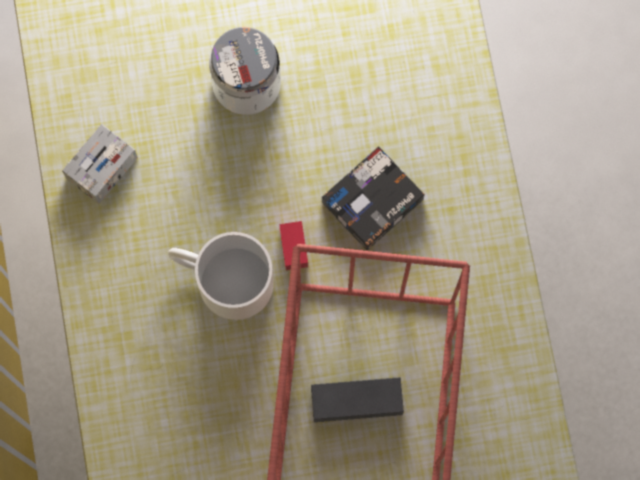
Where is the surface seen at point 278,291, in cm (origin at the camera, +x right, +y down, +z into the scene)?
(-4.7, 5.8, 215.0)

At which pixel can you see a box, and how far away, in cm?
(100,163), 214.4 cm

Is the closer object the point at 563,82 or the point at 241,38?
the point at 241,38

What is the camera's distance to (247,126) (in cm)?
219.1

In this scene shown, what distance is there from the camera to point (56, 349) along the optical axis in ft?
9.141

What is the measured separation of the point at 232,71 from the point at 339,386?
1.204ft

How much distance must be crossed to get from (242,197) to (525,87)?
32.53 inches

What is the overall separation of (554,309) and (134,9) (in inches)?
34.96

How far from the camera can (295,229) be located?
2.137m

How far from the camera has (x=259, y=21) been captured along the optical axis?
2.218 metres

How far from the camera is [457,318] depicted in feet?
6.469

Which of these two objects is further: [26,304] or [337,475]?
[26,304]

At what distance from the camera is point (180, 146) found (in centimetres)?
218.6

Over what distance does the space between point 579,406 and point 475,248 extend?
0.682m

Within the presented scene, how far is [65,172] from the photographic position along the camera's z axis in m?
2.142

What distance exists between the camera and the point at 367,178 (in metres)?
2.149

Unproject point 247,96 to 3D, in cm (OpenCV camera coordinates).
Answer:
(-8.1, -16.0, 211.9)
